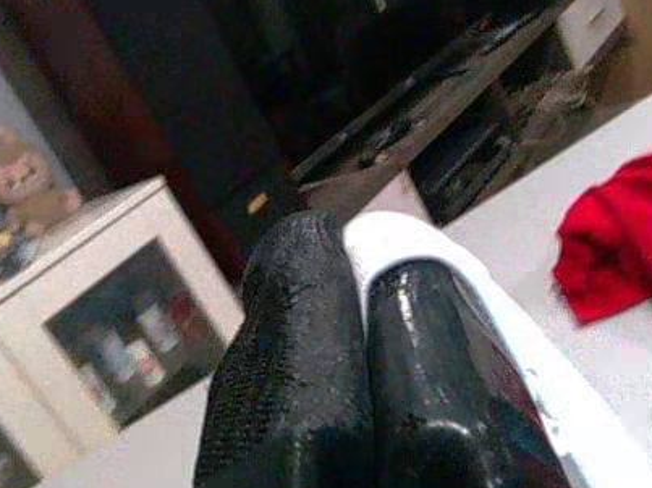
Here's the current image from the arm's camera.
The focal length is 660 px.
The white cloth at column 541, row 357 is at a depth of eighty-four millimetres.
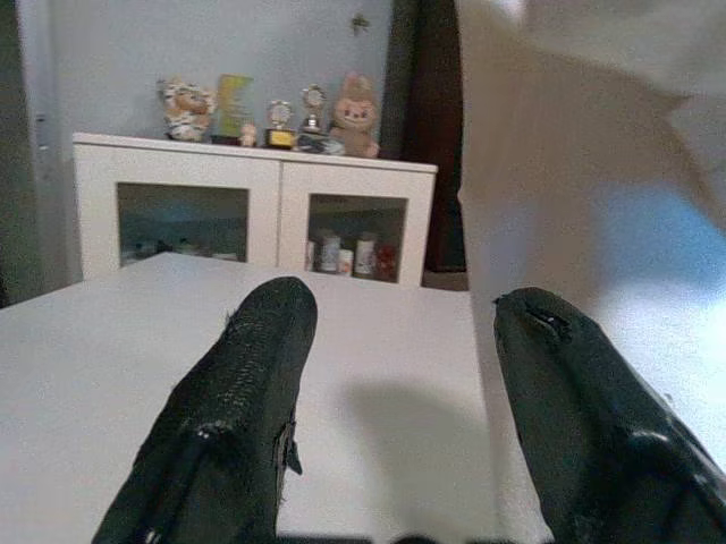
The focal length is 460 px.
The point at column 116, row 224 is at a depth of nine hundred thirteen millimetres.
